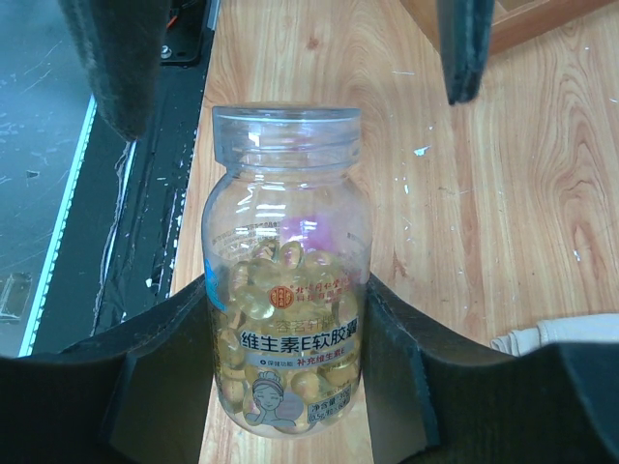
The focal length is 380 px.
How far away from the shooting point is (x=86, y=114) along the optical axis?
16.00 inches

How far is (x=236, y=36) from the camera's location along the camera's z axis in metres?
0.427

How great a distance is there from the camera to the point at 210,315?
0.118 m

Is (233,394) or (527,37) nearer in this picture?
(233,394)

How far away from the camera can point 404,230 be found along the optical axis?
1.104 ft

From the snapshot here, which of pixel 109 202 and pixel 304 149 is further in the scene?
pixel 109 202

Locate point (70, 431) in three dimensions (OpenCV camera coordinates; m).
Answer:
(-0.036, 0.030, 0.056)

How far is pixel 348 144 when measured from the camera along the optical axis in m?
0.090

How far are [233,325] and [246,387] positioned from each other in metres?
0.020

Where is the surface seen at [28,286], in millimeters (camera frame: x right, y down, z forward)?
(-261, 54, 349)

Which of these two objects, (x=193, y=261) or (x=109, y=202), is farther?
(x=109, y=202)

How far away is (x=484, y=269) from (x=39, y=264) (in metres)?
0.408

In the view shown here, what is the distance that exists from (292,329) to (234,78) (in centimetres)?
37.2

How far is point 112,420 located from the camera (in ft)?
0.203

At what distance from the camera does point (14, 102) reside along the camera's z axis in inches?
16.54

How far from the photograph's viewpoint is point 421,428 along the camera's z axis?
0.212ft

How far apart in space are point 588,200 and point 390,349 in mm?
339

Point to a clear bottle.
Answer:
(282,291)
